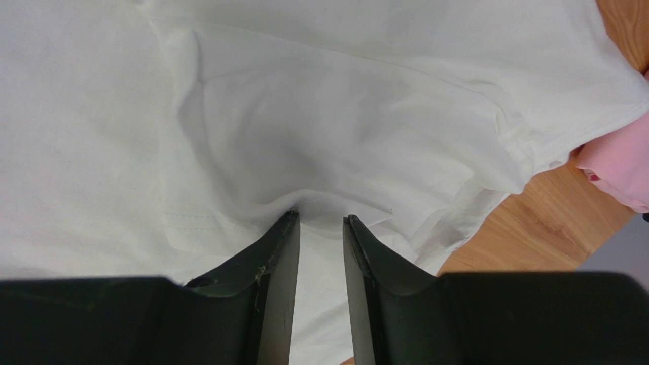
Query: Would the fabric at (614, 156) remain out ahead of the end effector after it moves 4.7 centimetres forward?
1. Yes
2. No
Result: 1. Yes
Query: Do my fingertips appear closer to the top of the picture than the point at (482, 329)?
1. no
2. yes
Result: 2. yes
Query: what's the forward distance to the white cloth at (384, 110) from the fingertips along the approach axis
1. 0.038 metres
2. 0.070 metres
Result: 1. 0.038 metres
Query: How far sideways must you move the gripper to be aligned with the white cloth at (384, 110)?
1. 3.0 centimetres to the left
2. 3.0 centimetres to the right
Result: 2. 3.0 centimetres to the right
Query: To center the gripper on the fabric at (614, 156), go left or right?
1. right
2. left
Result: 1. right
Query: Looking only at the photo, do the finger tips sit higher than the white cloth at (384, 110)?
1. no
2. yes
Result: 1. no
